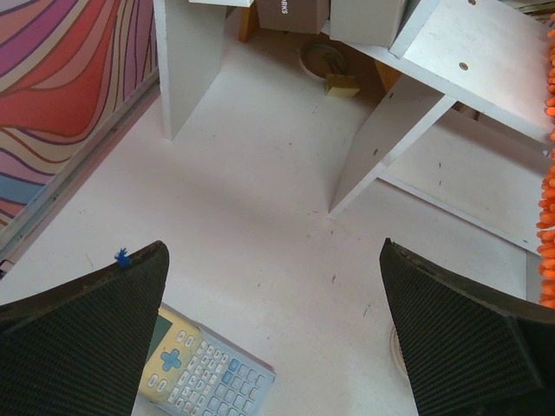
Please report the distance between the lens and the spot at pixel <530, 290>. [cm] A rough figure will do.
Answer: 49 cm
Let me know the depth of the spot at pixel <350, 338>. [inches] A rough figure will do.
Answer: 16 in
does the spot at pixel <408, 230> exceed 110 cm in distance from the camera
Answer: no
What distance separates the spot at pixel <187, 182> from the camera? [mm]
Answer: 443 mm
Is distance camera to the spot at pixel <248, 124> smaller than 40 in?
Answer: yes
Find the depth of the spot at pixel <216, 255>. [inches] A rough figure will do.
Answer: 16 in
